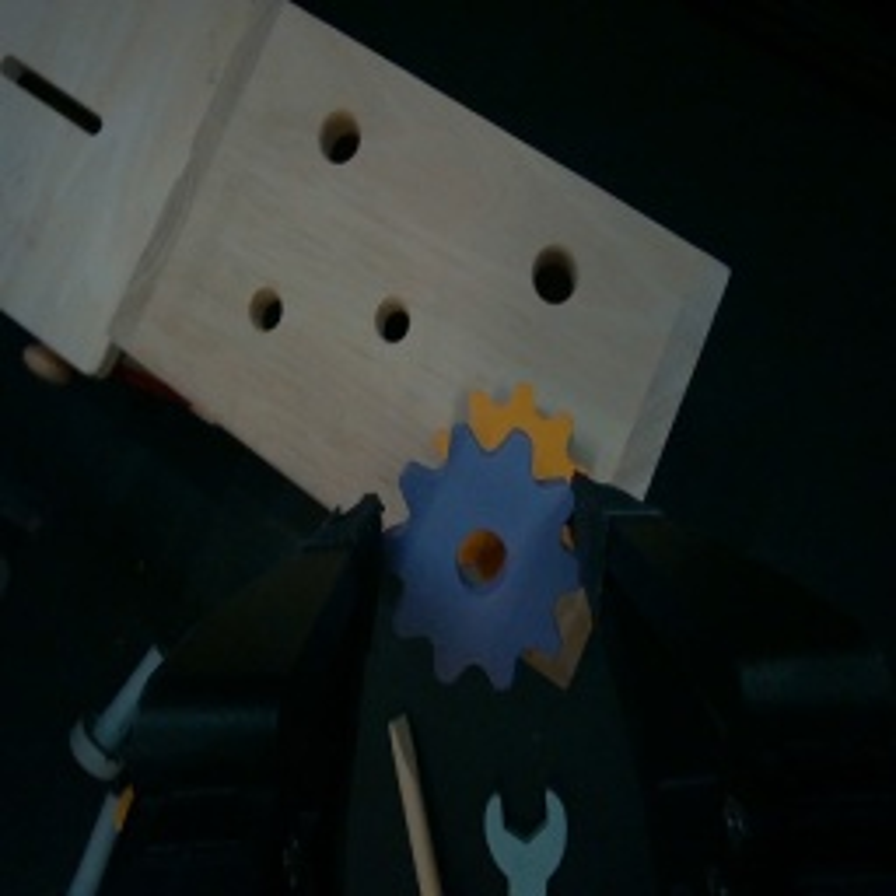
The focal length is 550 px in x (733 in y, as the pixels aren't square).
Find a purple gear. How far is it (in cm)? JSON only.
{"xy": [491, 628], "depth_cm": 13.7}
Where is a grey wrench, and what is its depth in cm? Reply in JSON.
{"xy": [526, 862], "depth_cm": 29.2}
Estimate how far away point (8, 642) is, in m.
0.345
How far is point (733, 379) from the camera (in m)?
0.303
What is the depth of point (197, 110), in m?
0.240
